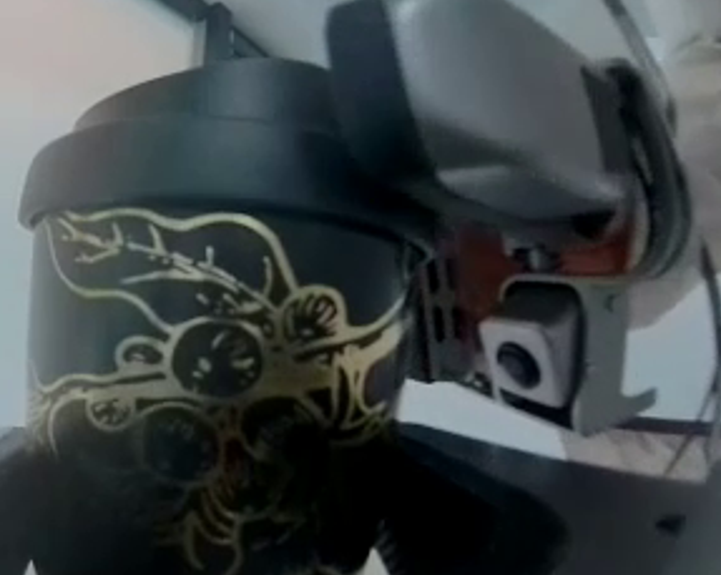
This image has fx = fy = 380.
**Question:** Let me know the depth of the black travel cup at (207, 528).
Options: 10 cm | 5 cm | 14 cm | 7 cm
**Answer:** 7 cm

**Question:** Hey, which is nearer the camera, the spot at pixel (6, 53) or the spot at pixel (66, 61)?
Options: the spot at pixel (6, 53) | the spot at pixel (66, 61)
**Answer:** the spot at pixel (6, 53)

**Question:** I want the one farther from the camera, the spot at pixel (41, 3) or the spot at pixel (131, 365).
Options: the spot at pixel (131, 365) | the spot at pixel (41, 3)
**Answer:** the spot at pixel (41, 3)

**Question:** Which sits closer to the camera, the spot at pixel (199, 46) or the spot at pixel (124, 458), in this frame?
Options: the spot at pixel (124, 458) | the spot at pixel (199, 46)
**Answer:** the spot at pixel (124, 458)

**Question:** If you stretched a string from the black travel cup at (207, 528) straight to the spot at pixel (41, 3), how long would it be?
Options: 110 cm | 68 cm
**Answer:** 110 cm

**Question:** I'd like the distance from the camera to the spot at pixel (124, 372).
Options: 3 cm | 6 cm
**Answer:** 6 cm

